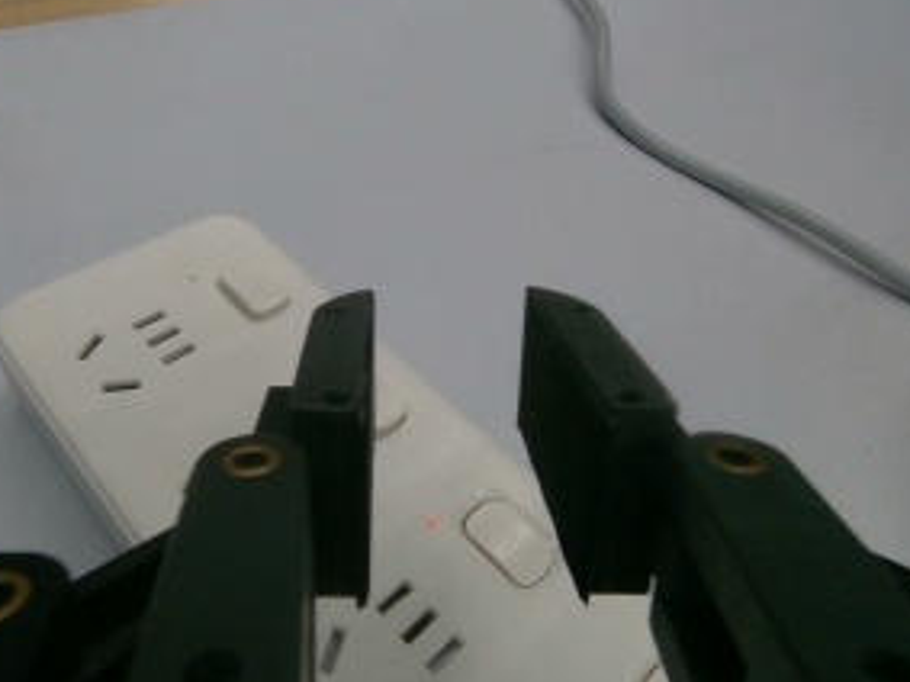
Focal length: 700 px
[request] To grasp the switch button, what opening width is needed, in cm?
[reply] 1.1 centimeters.
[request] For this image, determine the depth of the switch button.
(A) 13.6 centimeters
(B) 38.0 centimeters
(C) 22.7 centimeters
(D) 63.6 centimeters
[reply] A
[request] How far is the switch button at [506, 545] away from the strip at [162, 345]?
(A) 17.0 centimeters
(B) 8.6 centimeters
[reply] B
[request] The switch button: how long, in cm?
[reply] 1.8 centimeters.
